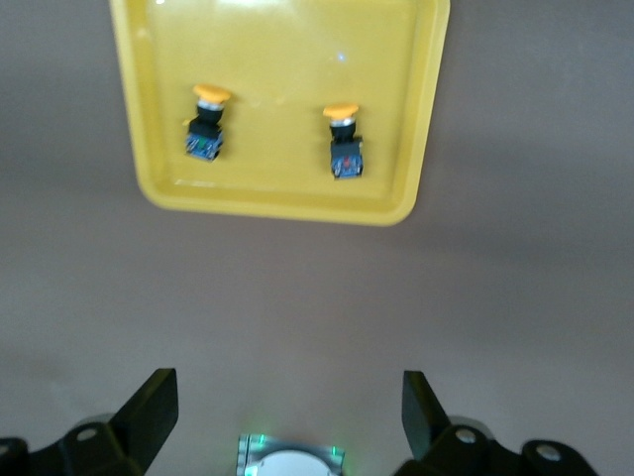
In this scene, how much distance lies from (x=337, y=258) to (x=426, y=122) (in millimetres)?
208

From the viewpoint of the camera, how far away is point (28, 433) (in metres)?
0.733

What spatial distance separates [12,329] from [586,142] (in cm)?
86.3

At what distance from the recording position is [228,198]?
1.554ft

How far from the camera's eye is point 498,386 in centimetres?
60.6

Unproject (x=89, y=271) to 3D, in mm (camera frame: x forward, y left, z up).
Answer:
(555, 336, -46)

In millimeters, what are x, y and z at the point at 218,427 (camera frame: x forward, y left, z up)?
(691, 184, -342)

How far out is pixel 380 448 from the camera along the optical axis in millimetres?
689

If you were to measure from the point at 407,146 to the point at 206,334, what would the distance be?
0.407 metres

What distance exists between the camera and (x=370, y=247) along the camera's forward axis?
51.0cm

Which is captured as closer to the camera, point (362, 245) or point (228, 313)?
point (362, 245)

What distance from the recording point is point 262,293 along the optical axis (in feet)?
1.817

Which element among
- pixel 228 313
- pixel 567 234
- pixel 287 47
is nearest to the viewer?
pixel 287 47

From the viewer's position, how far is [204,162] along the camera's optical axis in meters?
0.474

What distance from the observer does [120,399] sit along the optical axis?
26.49 inches

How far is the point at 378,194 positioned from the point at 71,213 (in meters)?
0.413

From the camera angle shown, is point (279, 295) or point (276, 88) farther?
point (279, 295)

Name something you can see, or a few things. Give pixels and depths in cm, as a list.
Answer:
- yellow tray (277, 203): 47.3 cm
